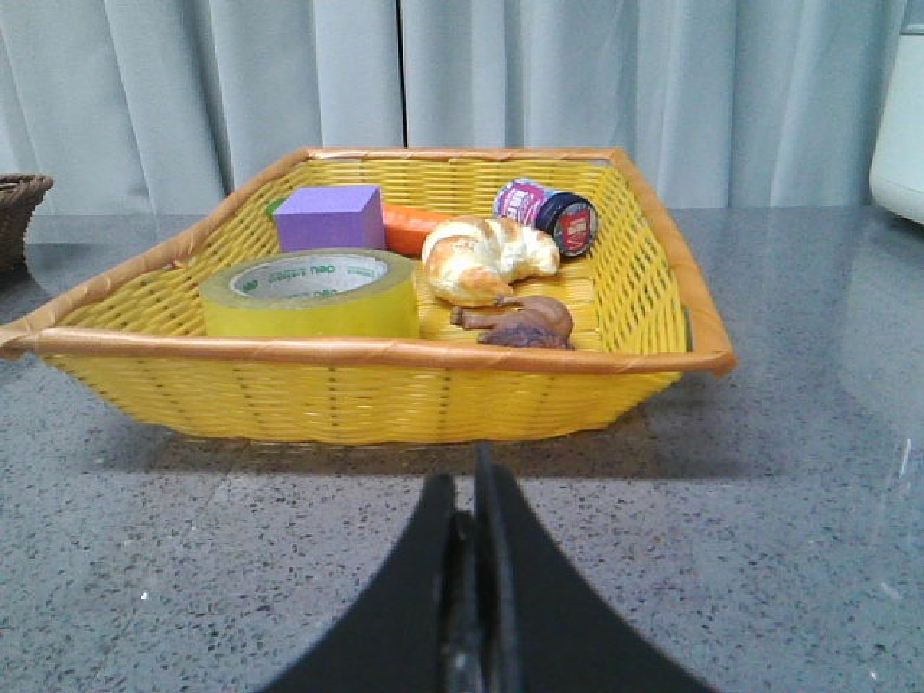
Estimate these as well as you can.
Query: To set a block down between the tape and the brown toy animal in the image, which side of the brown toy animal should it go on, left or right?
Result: left
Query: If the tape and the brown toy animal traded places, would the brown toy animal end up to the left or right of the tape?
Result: left
